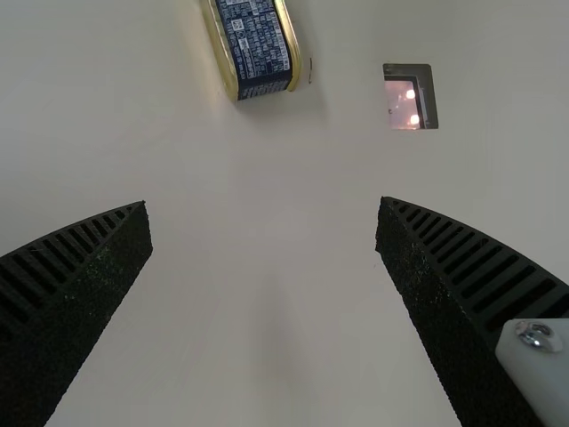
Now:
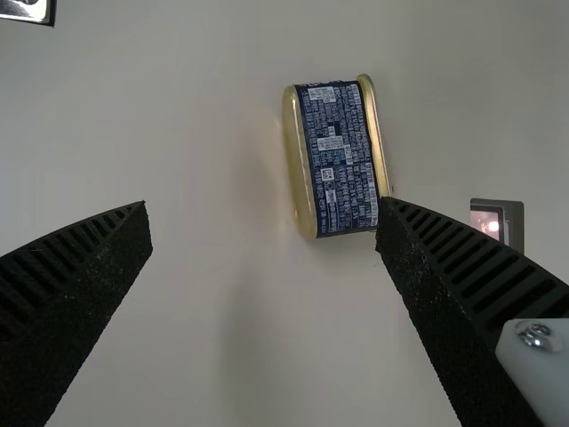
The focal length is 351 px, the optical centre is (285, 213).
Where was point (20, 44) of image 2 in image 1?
out of view
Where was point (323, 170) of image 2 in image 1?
[233, 21]
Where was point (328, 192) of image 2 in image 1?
[241, 40]
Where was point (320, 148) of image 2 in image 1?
[228, 2]
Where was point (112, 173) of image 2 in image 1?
[46, 63]
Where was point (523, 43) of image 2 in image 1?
out of view
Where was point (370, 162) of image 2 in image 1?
[274, 11]
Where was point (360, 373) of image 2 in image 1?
[304, 223]
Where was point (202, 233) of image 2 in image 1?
[140, 111]
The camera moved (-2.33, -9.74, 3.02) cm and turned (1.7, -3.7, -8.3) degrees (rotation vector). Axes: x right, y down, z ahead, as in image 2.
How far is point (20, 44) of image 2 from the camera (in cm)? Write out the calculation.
In image 1: out of view, so can't triangulate
Estimated depth ≈ 22.8 cm
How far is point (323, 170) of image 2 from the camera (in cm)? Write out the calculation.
In image 1: (233, 21)
Lens distortion: small
With the camera's turn undone = (233, 21) rotated by (-1.7, 3.7, 8.3) degrees = (283, 31)
Parallax in y = 31 - 170 = -139 px
Pixels from centre = 31 - 213 = -182 px
Depth = (focal length × move down - pixels from centre × move ahead) / parallax = (351 × (-9.74) - (-182) × 3.02) / (-139) = (-3418.74 - (-549.64)) / (-139) = -2869.1 / (-139) = 20.6 cm
